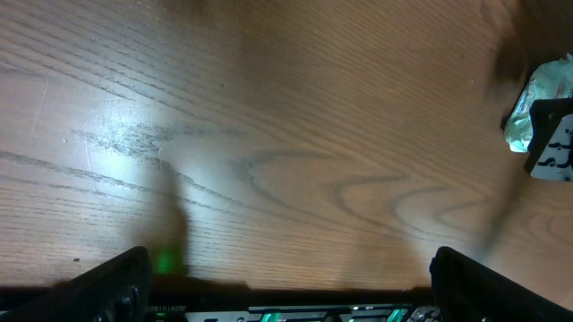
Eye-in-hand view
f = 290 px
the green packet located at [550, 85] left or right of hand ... right
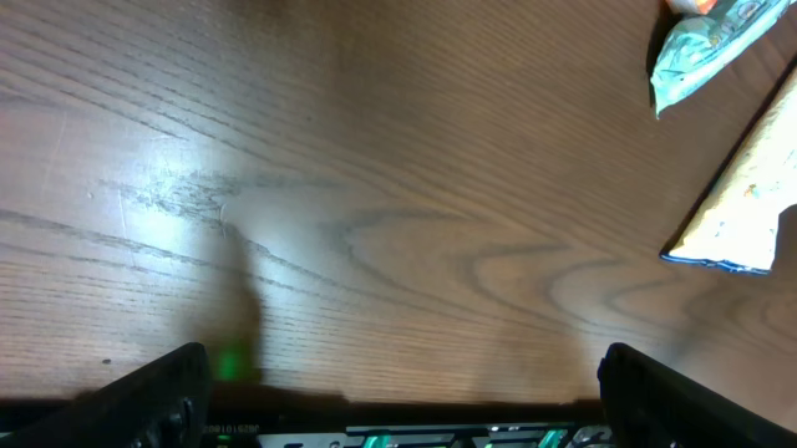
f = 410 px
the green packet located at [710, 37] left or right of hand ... right
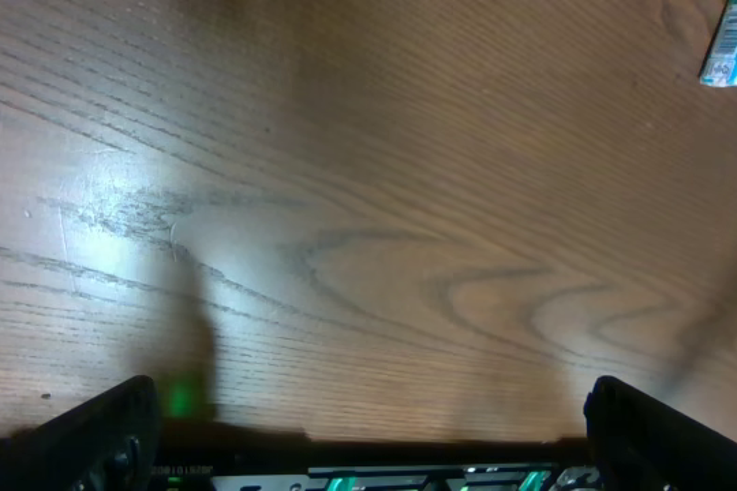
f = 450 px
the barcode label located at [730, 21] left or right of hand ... right
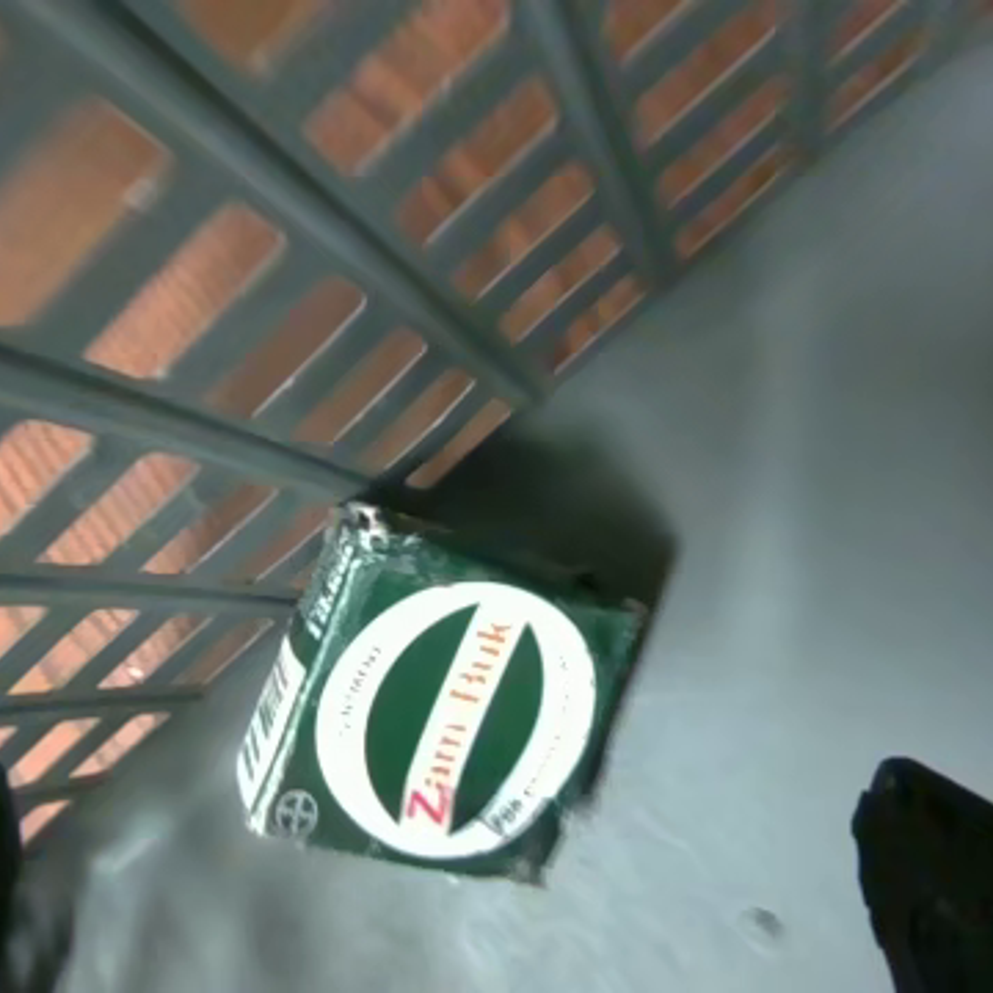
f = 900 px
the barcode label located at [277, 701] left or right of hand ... left
